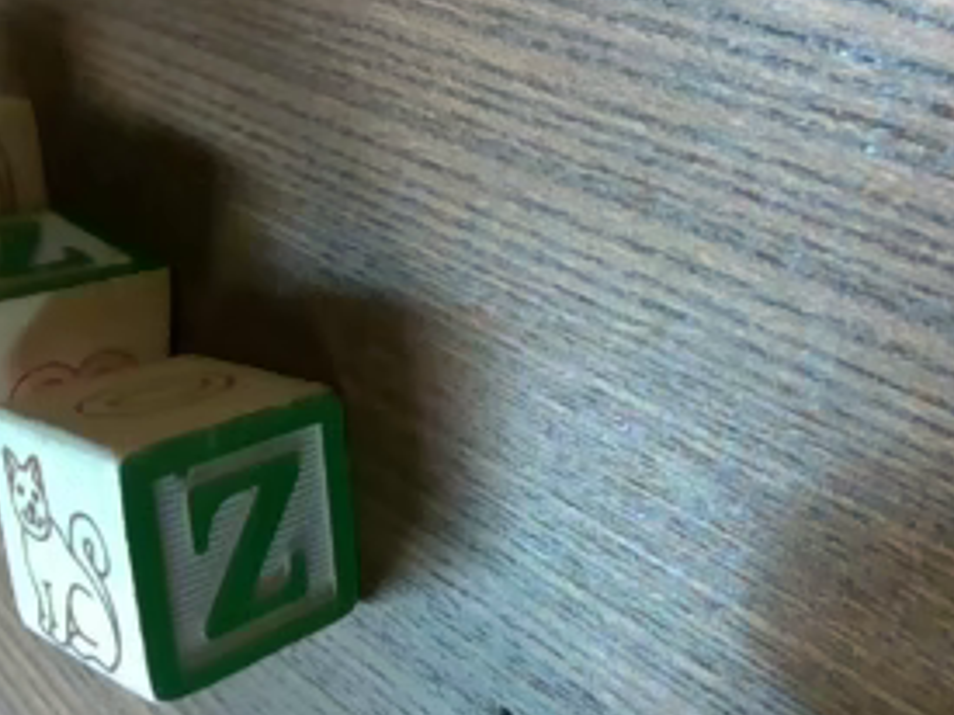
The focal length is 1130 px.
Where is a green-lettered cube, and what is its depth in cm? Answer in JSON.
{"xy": [168, 466], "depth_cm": 11.9}
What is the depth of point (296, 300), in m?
0.136
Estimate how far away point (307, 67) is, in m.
0.125
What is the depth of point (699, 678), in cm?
10.9
